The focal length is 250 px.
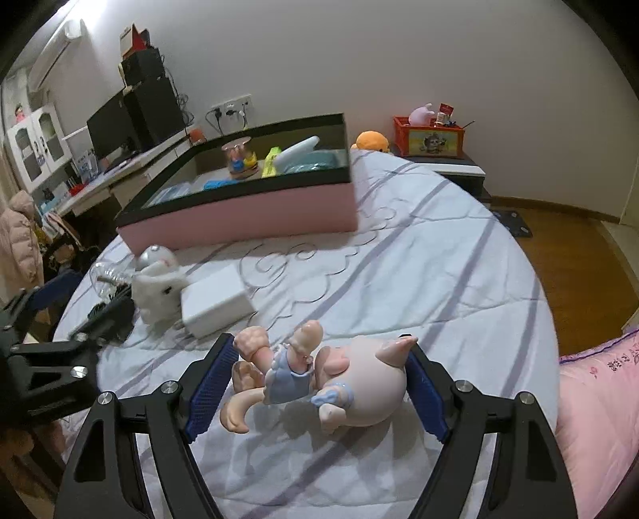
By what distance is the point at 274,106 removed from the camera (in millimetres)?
1058

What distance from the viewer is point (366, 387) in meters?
0.081

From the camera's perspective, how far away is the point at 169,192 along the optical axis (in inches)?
10.95

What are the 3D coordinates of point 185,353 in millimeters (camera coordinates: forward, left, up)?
(148, 90, -56)

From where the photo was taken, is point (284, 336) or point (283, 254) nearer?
point (284, 336)

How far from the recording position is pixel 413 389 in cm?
8.5

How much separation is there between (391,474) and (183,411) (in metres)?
0.093

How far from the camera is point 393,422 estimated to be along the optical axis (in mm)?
99

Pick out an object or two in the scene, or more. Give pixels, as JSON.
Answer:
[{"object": "pink pillow", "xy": [599, 399]}]

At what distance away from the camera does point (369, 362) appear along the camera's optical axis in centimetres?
8.7

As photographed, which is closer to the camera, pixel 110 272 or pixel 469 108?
pixel 110 272

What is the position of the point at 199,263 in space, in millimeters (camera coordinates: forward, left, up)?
(214, 107, 9)

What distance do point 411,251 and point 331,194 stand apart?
0.075m

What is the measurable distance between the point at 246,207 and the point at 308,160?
0.227ft

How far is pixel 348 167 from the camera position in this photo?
0.553ft

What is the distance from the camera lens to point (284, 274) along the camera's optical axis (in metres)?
0.183

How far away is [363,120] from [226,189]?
3.909 feet

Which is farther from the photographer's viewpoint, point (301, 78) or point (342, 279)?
point (301, 78)
